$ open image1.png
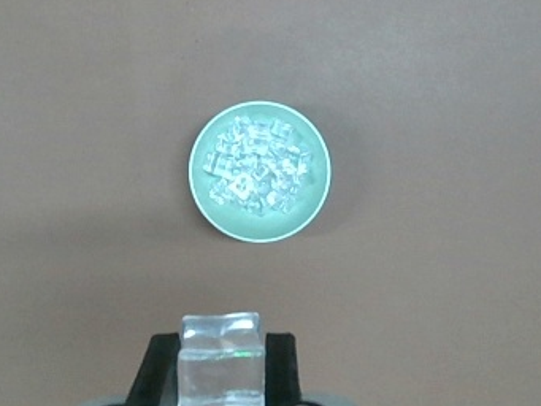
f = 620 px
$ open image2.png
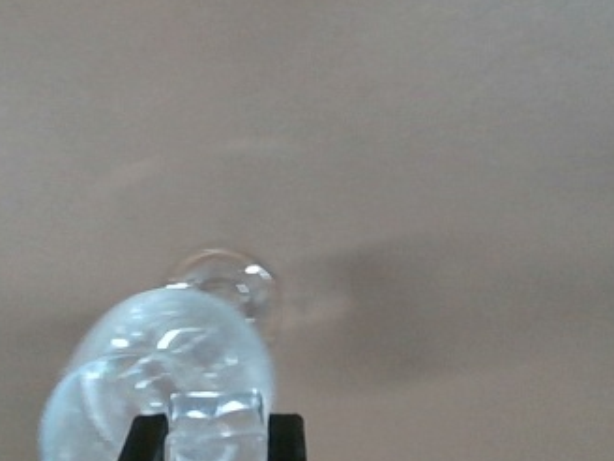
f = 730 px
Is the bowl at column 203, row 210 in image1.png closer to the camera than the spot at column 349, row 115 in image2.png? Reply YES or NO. NO
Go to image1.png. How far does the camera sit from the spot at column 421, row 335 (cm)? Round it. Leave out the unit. 66
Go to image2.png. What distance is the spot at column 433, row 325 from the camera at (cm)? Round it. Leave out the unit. 42
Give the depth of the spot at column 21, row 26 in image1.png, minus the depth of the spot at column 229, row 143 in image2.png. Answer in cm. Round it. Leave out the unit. 20
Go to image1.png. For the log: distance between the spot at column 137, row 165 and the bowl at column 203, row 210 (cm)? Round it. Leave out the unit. 9
